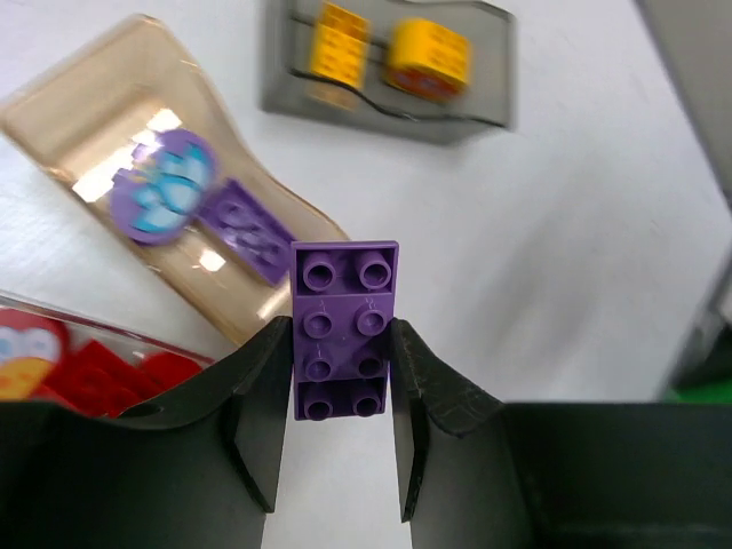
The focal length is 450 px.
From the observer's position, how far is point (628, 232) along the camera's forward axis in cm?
47.1

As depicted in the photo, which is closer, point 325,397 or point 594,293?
point 325,397

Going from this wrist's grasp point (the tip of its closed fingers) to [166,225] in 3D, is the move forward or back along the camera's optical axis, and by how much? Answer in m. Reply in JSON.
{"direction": "forward", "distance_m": 0.078}

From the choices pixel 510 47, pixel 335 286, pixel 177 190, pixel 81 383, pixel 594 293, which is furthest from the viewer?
pixel 594 293

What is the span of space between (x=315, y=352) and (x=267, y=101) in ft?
0.653

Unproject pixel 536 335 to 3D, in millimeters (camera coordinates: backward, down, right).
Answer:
(-403, 51, 162)

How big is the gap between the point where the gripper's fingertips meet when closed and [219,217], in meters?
0.133

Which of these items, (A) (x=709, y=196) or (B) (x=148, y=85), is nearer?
(B) (x=148, y=85)

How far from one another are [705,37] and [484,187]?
414mm

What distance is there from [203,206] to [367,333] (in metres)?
0.147

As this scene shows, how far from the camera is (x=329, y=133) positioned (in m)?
0.309

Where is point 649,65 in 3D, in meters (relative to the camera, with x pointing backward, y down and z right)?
(-0.493, -0.237, 0.324)

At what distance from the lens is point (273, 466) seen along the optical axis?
4.60 inches

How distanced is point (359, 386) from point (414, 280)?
196 mm

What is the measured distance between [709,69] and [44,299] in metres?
0.737

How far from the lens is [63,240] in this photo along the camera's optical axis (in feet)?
0.770

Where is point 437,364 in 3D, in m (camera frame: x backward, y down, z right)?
(-0.101, 0.019, 0.018)

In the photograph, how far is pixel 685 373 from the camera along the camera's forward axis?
0.191 metres

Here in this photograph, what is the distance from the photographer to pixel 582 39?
438mm

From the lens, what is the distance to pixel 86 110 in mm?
240

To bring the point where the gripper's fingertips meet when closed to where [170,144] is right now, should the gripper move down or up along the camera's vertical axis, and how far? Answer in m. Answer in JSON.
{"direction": "up", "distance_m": 0.085}

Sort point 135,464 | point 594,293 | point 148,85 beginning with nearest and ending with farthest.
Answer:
1. point 135,464
2. point 148,85
3. point 594,293

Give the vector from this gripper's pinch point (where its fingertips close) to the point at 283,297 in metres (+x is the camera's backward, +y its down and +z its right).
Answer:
(-0.142, -0.004, -0.043)

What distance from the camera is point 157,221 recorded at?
225 millimetres

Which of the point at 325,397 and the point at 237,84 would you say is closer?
the point at 325,397

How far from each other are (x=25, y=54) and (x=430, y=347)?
1.006 ft

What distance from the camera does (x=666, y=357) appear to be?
50.3cm
